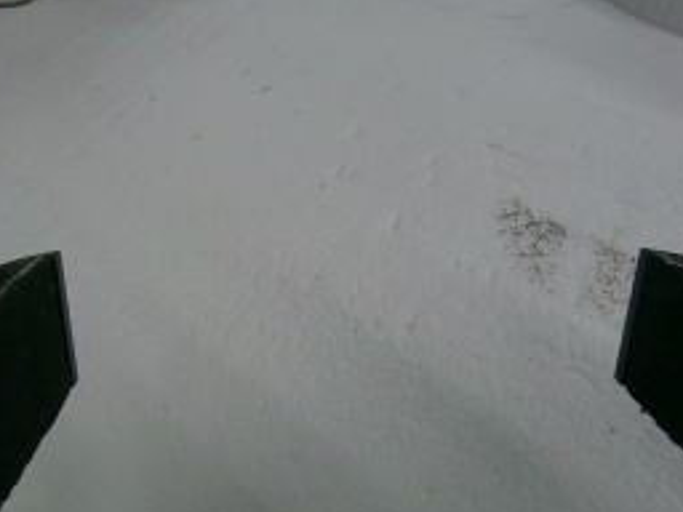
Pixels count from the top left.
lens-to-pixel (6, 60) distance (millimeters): 242
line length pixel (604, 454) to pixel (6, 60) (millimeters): 267
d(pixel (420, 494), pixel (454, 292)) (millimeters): 52
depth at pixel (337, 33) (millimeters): 229
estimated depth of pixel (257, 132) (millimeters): 199
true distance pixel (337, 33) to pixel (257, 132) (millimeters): 61
